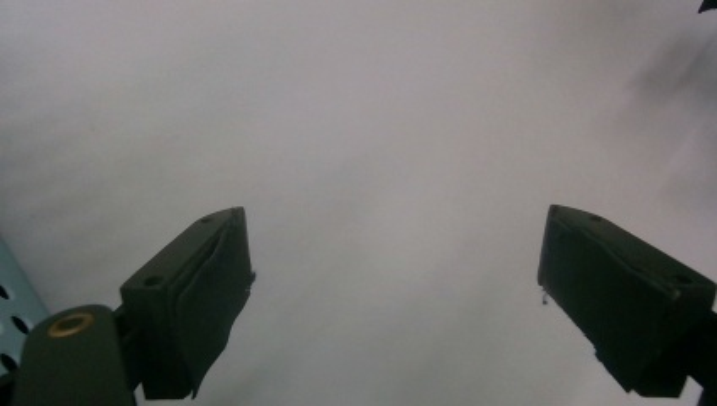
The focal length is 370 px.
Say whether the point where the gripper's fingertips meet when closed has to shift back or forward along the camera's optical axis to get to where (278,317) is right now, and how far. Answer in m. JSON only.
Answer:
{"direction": "forward", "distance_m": 0.049}

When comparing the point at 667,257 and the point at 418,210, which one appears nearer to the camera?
the point at 667,257

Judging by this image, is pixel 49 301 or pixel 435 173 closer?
pixel 49 301

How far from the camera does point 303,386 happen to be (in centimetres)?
15.6

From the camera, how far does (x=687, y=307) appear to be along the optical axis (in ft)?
0.202

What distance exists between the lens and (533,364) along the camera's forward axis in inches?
7.01

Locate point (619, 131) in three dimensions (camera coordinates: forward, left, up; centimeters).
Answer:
(24.0, -17.2, 4.8)

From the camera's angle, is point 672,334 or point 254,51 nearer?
point 672,334

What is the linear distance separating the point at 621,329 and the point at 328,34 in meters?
0.206

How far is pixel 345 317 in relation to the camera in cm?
16.8

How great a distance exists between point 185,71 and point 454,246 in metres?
0.169

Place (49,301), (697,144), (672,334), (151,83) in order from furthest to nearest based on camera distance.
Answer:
(697,144)
(151,83)
(49,301)
(672,334)

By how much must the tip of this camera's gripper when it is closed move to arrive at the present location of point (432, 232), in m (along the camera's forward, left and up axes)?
(0.077, -0.028, -0.008)

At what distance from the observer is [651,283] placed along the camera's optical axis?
0.213 ft

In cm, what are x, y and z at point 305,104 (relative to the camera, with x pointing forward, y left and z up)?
(20.1, 2.9, 5.4)

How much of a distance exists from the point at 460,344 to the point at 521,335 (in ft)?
0.109

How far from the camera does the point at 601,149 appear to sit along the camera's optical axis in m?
0.232

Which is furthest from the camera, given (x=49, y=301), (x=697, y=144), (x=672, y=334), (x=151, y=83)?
(x=697, y=144)

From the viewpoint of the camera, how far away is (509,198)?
8.13 inches

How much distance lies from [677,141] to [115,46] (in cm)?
35.1

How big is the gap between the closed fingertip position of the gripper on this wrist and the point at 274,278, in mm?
77

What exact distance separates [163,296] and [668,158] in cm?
30.1

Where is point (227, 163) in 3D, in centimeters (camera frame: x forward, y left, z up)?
(18.2, 6.5, 2.0)

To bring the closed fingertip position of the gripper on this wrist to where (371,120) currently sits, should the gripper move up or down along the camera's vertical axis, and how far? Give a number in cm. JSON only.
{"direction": "up", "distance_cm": 5.4}

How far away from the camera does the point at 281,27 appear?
0.215m

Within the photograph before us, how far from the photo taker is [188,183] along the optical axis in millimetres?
175

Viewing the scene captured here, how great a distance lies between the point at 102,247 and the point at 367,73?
0.530 feet
